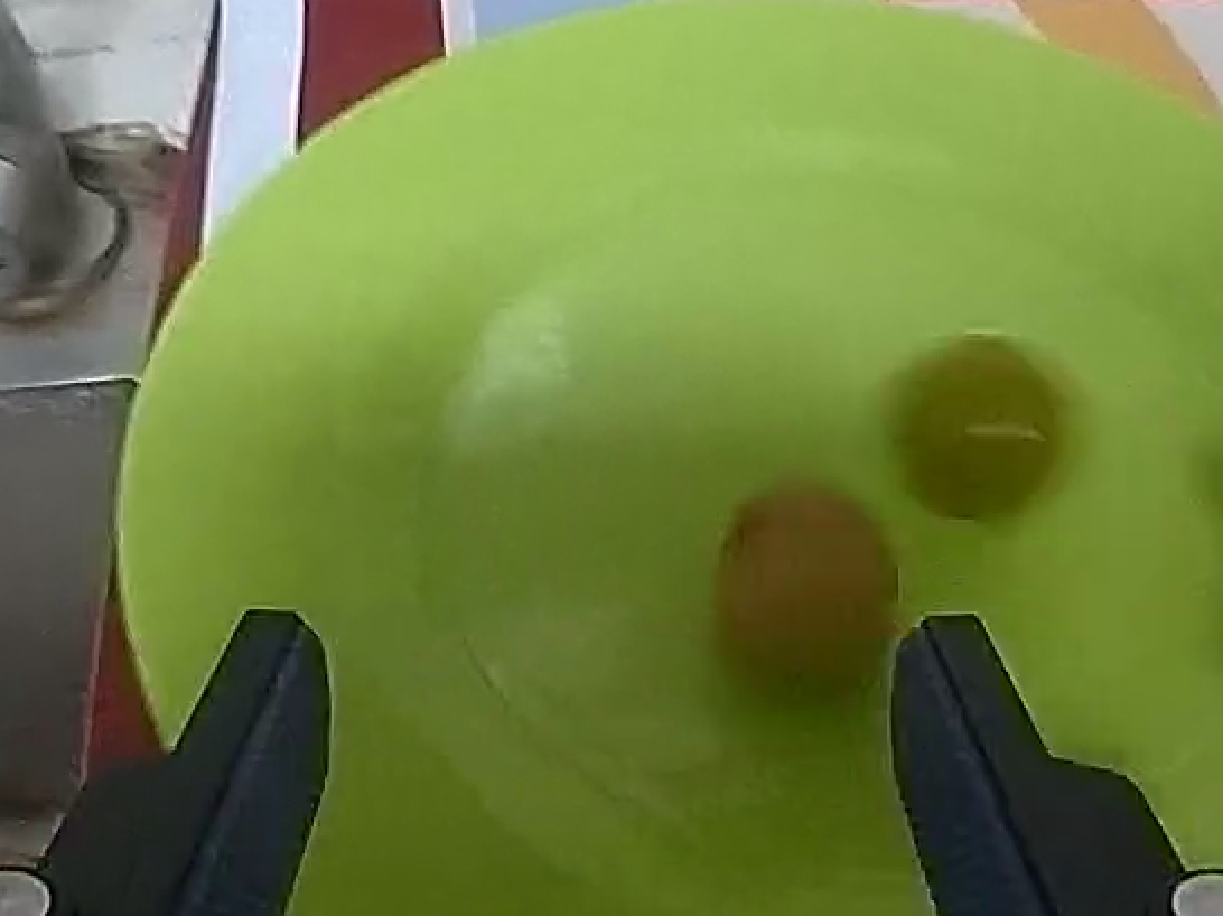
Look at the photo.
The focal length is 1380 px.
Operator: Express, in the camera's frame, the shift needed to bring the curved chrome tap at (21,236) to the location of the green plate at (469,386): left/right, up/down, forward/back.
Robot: 8.3cm right; 2.5cm down; 1.1cm back.
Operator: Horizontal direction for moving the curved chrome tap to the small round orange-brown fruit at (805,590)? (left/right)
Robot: Right.
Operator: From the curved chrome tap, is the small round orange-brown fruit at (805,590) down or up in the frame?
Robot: Down.
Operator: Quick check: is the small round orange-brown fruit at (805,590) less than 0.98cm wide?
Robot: No.
